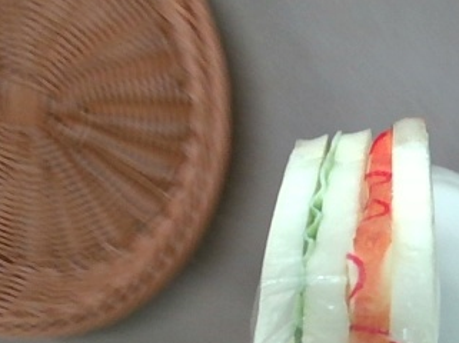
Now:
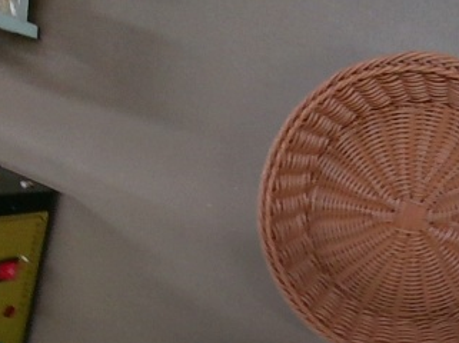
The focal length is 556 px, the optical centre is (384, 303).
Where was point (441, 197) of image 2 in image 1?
[63, 76]
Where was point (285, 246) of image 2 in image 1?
out of view
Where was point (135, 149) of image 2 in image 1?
out of view
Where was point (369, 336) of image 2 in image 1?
out of view
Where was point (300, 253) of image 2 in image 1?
out of view
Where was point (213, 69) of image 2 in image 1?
out of view
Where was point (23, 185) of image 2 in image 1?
out of view
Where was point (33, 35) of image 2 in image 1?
out of view
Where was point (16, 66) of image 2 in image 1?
out of view
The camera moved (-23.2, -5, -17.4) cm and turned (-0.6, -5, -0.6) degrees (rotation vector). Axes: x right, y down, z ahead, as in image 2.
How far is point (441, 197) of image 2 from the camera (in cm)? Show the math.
Match in image 1: (63, 76)
Lens distortion: small
Without the rotation = (63, 76) rotated by (0.6, 5, 0.6) degrees = (126, 76)
Disparity in x = 126 - 441 = -315 px
Pixels from centre = 126 - 384 = -258 px
Depth = (focal length * move right - pixels from centre * move ahead) / disparity = (556 * (-23.2) - (-258) * (-17.4)) / (-315) = (-12899.2 - 4489.2) / (-315) = -17388.4 / (-315) = 55.2 cm
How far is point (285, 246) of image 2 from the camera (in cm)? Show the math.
Match in image 1: out of view, so can't triangulate
Depth ~ 56.1 cm
